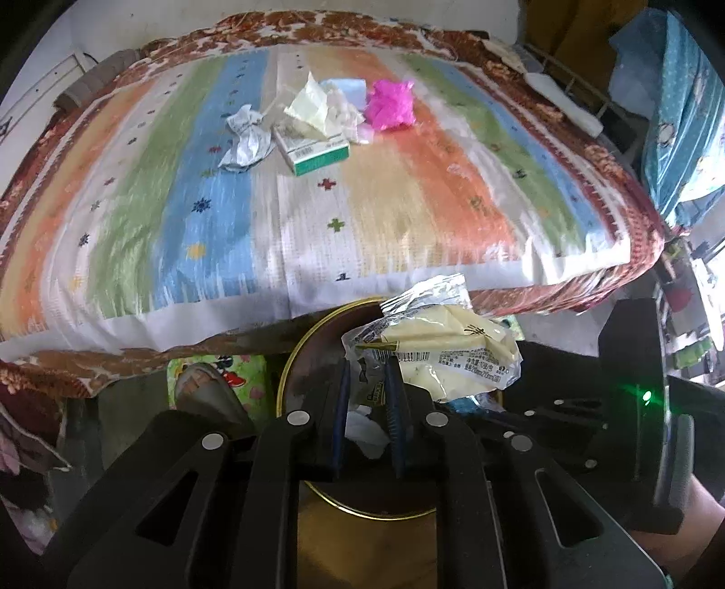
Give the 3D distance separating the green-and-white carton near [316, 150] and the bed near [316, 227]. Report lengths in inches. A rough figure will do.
Close to 4 inches.
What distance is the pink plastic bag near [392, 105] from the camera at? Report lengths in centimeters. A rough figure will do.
It's roughly 33 centimeters from the lens.
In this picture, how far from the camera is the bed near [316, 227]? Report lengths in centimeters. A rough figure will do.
The depth is 27 centimeters.
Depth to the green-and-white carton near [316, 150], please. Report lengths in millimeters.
Around 284 millimeters.
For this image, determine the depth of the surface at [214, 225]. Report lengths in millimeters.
Close to 252 millimeters.
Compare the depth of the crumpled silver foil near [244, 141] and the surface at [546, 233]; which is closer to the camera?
Should be the crumpled silver foil near [244, 141].
